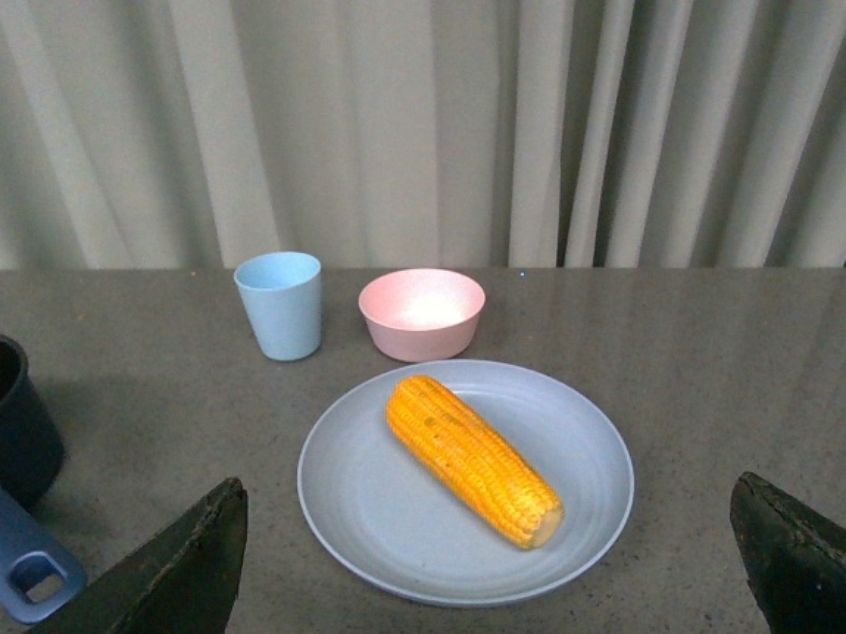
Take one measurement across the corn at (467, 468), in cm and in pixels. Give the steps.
Real size ≈ 4.7 cm
Edge pixels: (449, 488), (499, 434)
Size in the image = sqrt((499 - 449)^2 + (488 - 434)^2) = 74 px
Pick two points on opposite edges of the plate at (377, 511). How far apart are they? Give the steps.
Real size ≈ 21.5 cm
Edge pixels: (297, 483), (633, 483)
Size in the image = 633 - 297 = 336 px
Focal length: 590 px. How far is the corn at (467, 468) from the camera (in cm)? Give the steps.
Distance from the camera = focal length * real size / size in the image = 590 * 4.7 / 74 = 37.5 cm
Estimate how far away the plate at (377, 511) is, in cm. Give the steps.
Distance from the camera = focal length * real size / size in the image = 590 * 21.5 / 336 = 37.8 cm
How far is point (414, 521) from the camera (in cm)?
38.0
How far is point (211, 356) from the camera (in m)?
0.555
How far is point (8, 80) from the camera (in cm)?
61.9
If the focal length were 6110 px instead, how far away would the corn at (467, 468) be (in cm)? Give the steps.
Distance from the camera = focal length * real size / size in the image = 6110 * 4.7 / 74 = 388.1 cm
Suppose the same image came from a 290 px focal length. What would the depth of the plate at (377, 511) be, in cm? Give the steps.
Distance from the camera = focal length * real size / size in the image = 290 * 21.5 / 336 = 18.6 cm
